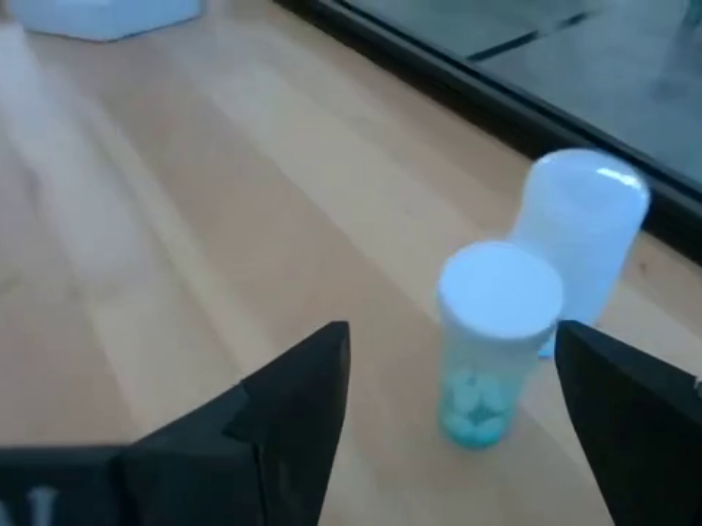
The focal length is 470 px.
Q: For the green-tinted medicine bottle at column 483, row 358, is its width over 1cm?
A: Yes.
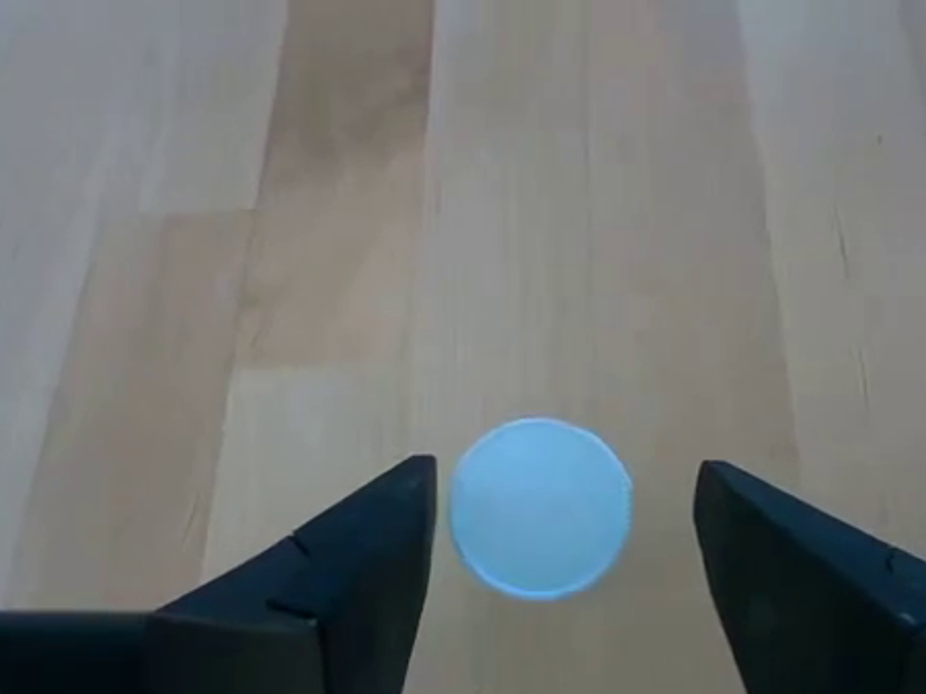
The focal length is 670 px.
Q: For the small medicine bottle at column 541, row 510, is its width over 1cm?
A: Yes.
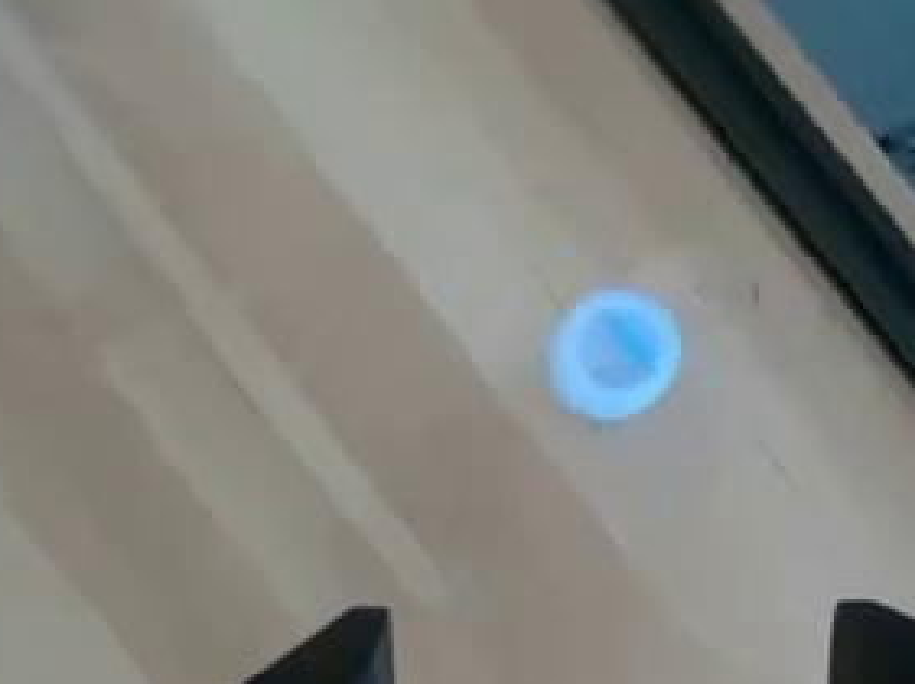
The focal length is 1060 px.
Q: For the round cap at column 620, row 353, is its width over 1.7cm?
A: Yes.
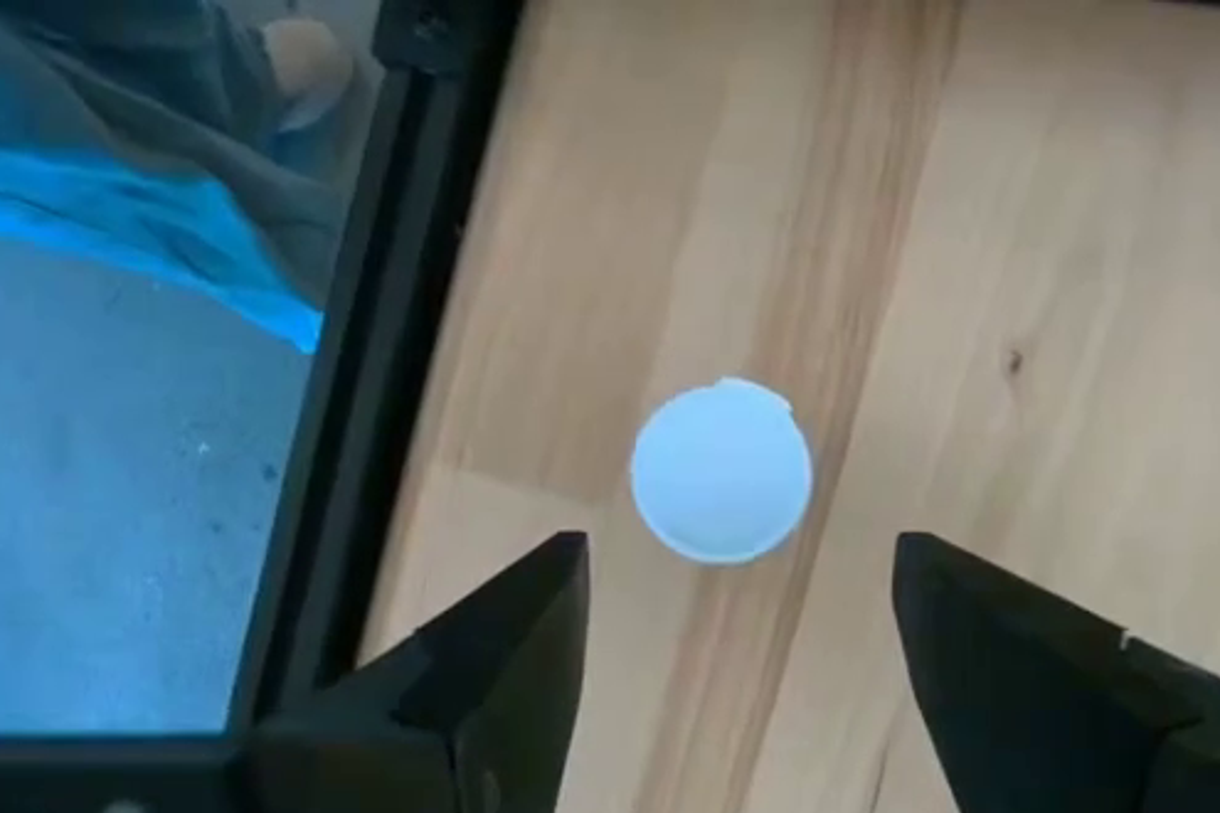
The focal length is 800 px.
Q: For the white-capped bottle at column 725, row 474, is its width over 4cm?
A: No.
